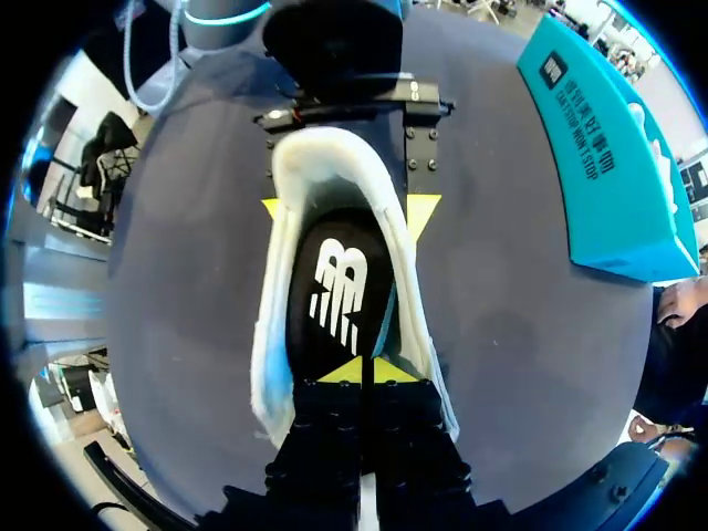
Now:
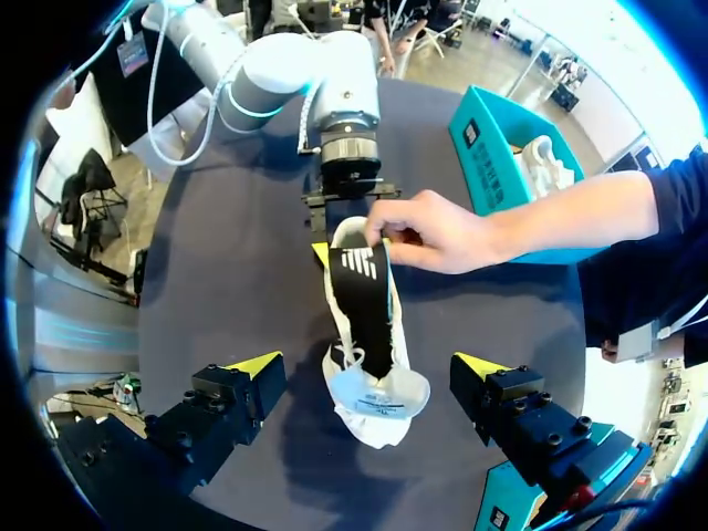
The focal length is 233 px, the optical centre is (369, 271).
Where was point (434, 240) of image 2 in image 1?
moved
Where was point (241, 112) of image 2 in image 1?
[195, 22]
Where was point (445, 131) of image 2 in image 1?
[512, 68]
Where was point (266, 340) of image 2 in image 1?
[212, 346]
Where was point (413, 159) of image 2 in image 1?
[471, 88]
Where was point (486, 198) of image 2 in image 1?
[581, 161]
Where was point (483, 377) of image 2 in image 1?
on the gripper
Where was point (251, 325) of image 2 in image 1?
[196, 322]
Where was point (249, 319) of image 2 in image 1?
[194, 312]
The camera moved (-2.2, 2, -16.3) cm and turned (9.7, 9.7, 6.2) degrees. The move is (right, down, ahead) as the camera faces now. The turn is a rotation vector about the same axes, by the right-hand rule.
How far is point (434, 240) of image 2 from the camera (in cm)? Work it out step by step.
Match in image 1: it moved, so can't triangulate
Depth by eye ≈ 22.0 cm
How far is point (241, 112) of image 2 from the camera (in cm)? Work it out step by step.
Match in image 1: (195, 22)
Lens distortion: too large to triangulate
Depth by eye ≈ 24.0 cm
